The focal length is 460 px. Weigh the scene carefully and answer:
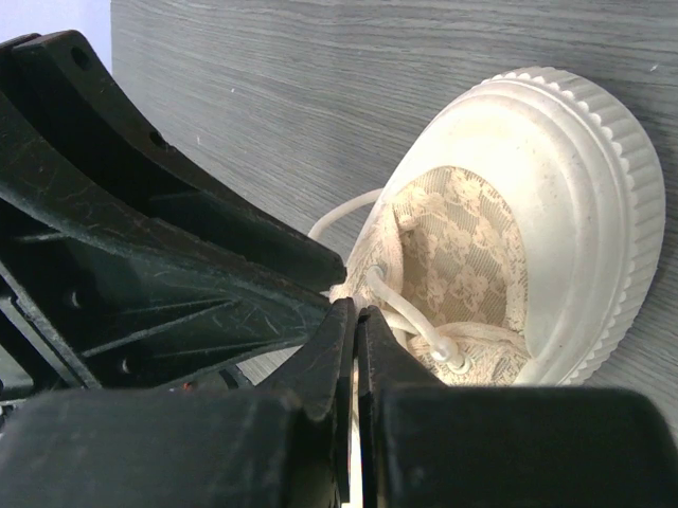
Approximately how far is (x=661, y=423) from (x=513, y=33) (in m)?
0.175

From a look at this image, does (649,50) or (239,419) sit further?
(649,50)

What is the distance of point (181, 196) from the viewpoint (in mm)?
156

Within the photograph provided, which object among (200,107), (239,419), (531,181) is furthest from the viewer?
(200,107)

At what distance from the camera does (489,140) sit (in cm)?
13.0

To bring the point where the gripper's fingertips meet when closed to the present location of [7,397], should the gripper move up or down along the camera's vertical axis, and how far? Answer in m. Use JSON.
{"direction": "down", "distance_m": 0.023}

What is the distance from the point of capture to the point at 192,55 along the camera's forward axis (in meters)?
0.373

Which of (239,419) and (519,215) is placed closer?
(239,419)

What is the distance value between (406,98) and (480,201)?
0.096 m

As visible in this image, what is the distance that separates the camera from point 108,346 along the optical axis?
14.0 cm

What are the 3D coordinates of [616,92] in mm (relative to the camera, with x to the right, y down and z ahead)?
(93, -54, 148)

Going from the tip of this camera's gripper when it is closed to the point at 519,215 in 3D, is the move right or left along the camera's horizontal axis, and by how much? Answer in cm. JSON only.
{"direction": "right", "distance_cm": 4.5}

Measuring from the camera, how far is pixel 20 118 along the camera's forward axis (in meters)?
0.117

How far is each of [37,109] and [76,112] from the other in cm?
1.1

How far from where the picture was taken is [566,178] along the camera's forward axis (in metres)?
0.118

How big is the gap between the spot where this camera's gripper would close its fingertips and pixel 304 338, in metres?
0.021

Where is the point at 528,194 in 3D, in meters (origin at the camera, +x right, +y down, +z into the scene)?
(0.052, -0.017, 0.124)

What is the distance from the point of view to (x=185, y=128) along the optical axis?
1.317 ft

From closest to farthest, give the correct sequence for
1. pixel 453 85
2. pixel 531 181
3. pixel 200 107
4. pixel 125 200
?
pixel 531 181 → pixel 125 200 → pixel 453 85 → pixel 200 107

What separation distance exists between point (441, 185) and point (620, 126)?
2.11 inches

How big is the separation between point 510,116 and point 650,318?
0.285ft

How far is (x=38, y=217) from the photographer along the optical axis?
0.112 m

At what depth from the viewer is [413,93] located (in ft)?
0.698

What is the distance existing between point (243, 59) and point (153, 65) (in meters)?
0.164

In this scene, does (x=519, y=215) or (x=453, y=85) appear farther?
(x=453, y=85)

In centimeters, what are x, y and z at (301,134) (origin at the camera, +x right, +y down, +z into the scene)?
(-2.2, -7.2, 28.1)

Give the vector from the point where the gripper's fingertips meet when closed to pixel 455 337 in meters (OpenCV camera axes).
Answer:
(0.034, 0.009, 0.005)
